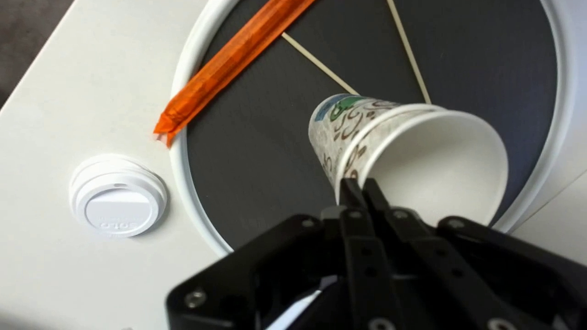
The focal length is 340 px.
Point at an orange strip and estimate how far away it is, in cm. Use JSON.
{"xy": [229, 69], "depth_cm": 30.4}
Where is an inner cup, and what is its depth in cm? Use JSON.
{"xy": [437, 166], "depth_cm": 22.2}
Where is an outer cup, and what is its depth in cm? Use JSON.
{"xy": [429, 149], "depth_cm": 22.1}
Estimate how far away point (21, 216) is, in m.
0.362
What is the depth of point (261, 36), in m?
0.299
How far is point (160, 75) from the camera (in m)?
0.324
